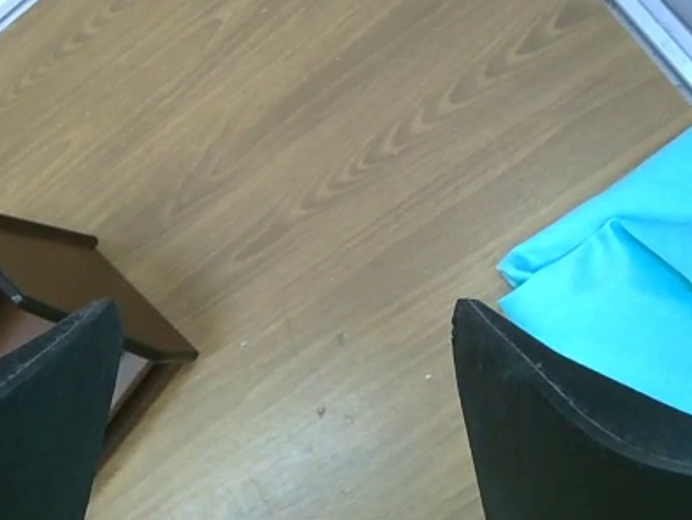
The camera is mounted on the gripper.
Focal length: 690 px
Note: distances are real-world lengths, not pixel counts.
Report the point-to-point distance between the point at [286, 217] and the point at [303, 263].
3.4 cm.
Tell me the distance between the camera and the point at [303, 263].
45.0 cm.
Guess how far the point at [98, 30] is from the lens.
53.6 cm.
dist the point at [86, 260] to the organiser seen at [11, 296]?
11.5 cm.
